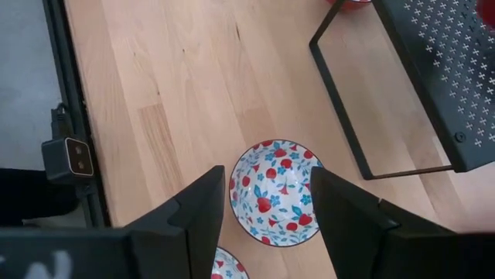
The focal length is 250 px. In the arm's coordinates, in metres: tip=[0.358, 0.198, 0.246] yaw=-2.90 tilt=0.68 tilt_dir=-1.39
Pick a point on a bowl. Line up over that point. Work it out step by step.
Bowl: at (268, 184)
Spot straight below the gripper: (245, 207)
Error right in the image ≈ 0.032 m
Error up in the image ≈ 0.030 m
Image right, in the arm's axes = (cos(yaw), sin(yaw)) = (cos(-2.90), sin(-2.90)) = (-0.971, -0.239)
Image up, in the arm's axes = (-sin(yaw), cos(yaw)) = (0.239, -0.971)
Move = error right × image right + error up × image up = 0.032 × (-0.971, -0.239) + 0.030 × (0.239, -0.971) = (-0.024, -0.037) m
Target = tip + move = (0.358, 0.198) + (-0.024, -0.037) = (0.334, 0.161) m
Distance to move = √((-0.024)² + (-0.037)²) = 0.044 m
Lined up before the move (within 0.02 m)? 0.044 ≥ 0.02, so no
